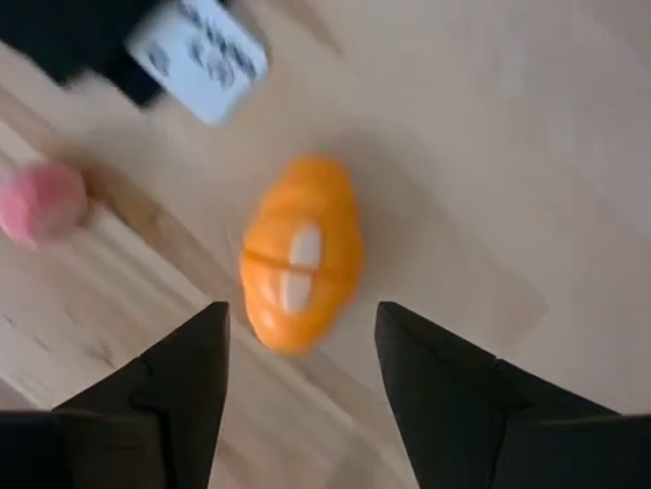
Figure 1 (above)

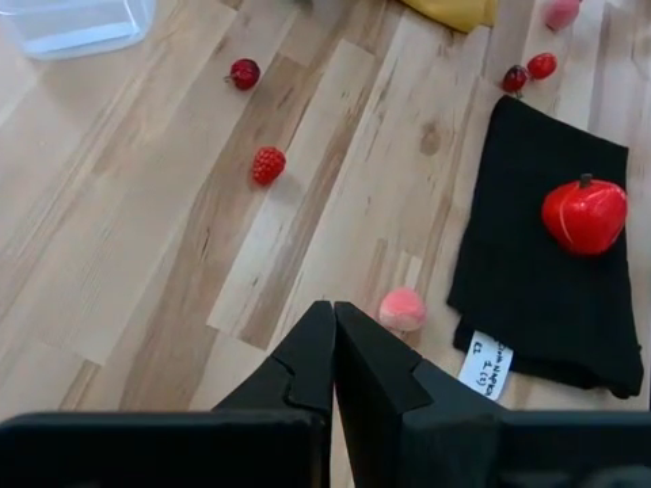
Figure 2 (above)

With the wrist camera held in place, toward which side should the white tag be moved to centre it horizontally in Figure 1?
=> right
